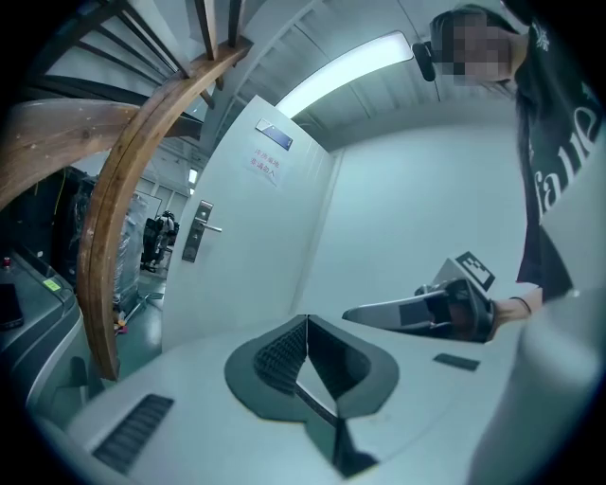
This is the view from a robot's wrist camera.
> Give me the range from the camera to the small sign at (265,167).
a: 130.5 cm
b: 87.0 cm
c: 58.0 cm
b: 87.0 cm
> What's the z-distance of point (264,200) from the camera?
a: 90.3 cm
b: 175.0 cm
a: 90.3 cm
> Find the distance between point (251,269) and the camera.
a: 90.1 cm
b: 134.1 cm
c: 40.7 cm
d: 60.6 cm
a: 90.1 cm
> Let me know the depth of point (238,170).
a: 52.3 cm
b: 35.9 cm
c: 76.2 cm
c: 76.2 cm
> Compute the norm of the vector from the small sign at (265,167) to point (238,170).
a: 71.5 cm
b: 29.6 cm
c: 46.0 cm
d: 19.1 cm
d: 19.1 cm
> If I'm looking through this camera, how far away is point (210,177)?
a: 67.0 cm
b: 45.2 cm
a: 67.0 cm
